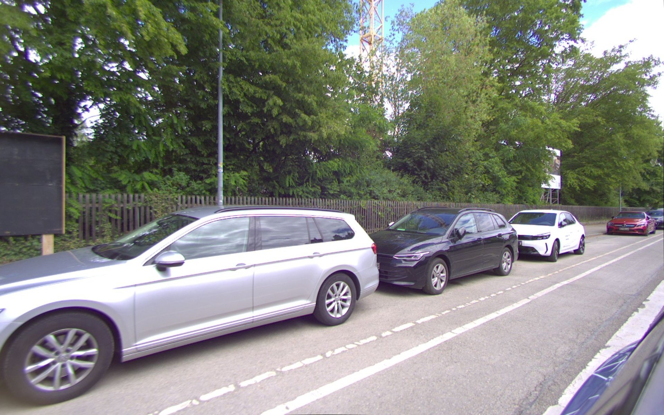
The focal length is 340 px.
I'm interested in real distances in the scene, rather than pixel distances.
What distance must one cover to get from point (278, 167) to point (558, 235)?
8.17m

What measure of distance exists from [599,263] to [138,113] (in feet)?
39.6

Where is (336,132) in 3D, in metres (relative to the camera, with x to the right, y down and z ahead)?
(0.23, -1.82, 9.07)

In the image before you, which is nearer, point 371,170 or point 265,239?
point 265,239

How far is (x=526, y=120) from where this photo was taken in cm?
1865

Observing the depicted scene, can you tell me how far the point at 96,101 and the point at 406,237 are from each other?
612 cm

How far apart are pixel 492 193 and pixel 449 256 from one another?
13.2 m

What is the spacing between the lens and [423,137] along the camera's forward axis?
14.9 m

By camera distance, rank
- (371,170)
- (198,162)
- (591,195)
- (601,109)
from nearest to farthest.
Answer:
(198,162)
(371,170)
(601,109)
(591,195)

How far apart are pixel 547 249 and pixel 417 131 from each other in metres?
7.90

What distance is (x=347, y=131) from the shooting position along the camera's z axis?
9.73 m

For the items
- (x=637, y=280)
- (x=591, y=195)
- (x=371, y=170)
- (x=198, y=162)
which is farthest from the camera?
(x=591, y=195)

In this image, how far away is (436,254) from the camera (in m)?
6.04

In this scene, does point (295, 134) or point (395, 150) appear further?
point (395, 150)

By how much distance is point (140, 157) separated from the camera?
7.70 metres

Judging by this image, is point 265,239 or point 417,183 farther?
point 417,183

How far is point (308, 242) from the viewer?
4.21 m

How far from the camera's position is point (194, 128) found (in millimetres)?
8905

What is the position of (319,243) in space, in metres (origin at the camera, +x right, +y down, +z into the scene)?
(-0.11, 0.48, 4.27)

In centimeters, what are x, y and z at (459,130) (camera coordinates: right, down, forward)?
(593, -313, 1538)

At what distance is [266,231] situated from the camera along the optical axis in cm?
379

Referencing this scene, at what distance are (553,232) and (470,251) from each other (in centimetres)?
463

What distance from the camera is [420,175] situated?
48.9 ft
